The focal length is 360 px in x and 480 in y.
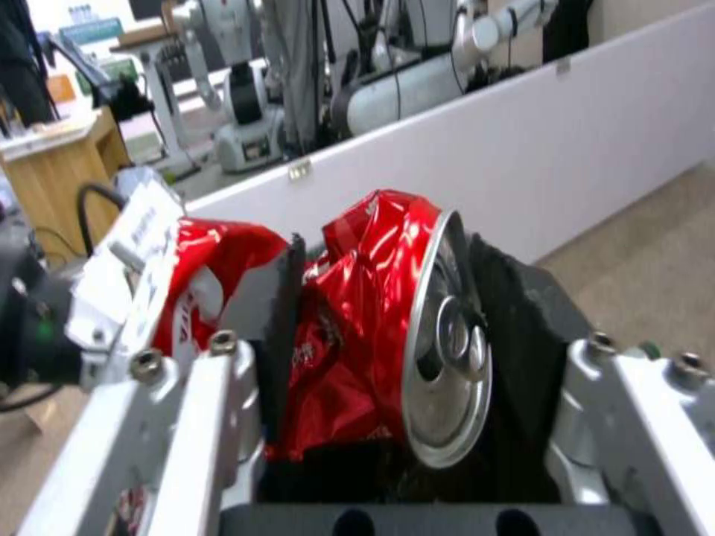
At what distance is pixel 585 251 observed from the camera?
106.2 cm

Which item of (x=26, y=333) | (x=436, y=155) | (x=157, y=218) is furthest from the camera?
(x=436, y=155)

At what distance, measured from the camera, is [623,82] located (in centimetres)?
99.7

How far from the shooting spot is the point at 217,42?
7.741 ft

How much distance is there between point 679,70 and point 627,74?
244mm

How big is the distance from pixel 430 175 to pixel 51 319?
2.360ft

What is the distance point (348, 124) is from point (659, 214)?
1.029 meters

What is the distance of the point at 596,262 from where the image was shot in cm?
101.9

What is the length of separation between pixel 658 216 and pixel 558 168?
1.403 feet

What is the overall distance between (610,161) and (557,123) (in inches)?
10.45

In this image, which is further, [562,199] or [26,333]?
[562,199]

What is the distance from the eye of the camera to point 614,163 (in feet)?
3.528

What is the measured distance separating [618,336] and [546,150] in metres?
0.383

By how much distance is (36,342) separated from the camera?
19.7 cm

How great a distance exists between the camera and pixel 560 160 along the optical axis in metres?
0.975

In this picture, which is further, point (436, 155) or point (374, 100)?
point (374, 100)

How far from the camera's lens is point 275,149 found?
229.7cm

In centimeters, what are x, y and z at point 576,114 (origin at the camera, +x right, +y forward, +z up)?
(57.7, 95.6, 30.5)

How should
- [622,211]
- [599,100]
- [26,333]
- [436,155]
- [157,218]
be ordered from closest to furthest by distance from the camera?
[26,333] < [157,218] < [436,155] < [599,100] < [622,211]

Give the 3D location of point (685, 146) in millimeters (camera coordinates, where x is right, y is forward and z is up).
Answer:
(1090, 1205, 303)

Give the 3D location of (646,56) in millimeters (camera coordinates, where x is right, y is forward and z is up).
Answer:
(806, 1011, 444)

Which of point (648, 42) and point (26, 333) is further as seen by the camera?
point (648, 42)

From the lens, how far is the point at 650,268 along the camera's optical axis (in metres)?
0.960
